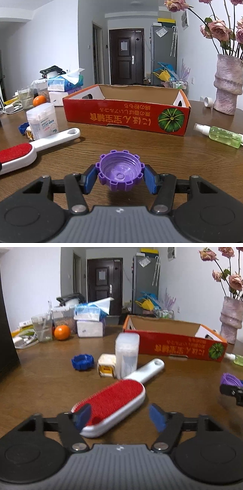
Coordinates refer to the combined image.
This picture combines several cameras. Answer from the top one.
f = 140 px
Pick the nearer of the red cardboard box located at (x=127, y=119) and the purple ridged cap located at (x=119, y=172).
The purple ridged cap.

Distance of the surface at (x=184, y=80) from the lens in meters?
About 2.11 m.

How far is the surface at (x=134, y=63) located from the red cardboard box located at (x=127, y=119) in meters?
About 4.61 m.

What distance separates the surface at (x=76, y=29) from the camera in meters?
About 2.29 m.

